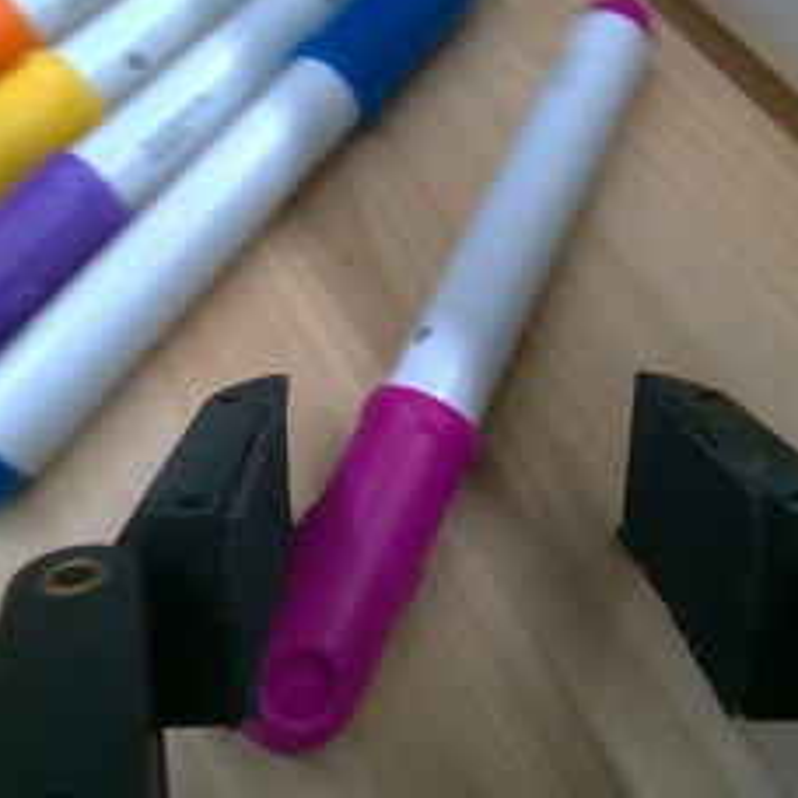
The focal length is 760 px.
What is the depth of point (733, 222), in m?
0.131
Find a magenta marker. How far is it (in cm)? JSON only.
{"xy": [365, 530], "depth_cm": 9.7}
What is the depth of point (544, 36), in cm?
15.0
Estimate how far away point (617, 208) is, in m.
0.133
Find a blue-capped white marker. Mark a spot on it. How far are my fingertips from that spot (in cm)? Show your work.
Where the fingertips would meet: at (454, 423), depth: about 11.2 cm
Blue-capped white marker: at (26, 400), depth: about 10.7 cm
Forward = object depth - fingertip depth = 10.7 - 11.2 = -0.5 cm
Right of the fingertips: about -6.1 cm
Down from the fingertips: about -0.3 cm
Total distance = sqrt(forward^2 + right^2 + down^2) = sqrt((-0.5)^2 + (-6.1)^2 + (-0.3)^2) = 6.1 cm
